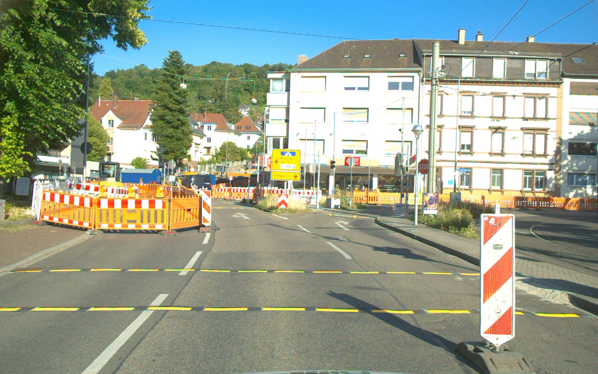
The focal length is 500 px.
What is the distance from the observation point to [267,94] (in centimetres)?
5099

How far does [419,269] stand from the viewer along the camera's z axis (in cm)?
937

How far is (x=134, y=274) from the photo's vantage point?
8424mm

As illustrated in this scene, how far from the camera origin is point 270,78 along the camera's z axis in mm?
51237

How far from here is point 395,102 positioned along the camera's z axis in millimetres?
48269

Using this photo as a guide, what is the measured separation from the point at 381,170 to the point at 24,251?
40.0 metres

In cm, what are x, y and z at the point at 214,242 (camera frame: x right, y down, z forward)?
(-234, 145, 1316)

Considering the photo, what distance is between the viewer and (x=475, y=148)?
4784 centimetres

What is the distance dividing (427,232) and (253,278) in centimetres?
935

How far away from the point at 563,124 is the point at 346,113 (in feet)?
67.5

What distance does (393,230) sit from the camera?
59.8 ft

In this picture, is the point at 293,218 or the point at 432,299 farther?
the point at 293,218

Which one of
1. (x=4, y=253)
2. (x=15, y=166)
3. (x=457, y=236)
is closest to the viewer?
(x=4, y=253)

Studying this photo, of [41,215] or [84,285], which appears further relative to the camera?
[41,215]

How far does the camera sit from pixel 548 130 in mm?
47681

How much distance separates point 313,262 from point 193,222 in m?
7.54

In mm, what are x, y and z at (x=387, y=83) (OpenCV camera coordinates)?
(8871, -10131, 53055)

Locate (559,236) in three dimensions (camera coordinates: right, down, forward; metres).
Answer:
(9.19, 1.81, 18.07)

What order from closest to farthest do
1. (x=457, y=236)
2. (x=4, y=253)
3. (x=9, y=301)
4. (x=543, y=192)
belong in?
1. (x=9, y=301)
2. (x=4, y=253)
3. (x=457, y=236)
4. (x=543, y=192)

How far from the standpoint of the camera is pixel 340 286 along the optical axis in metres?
7.69

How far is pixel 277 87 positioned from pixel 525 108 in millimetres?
24207

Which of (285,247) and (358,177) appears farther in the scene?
(358,177)

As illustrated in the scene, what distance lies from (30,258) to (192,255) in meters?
3.24
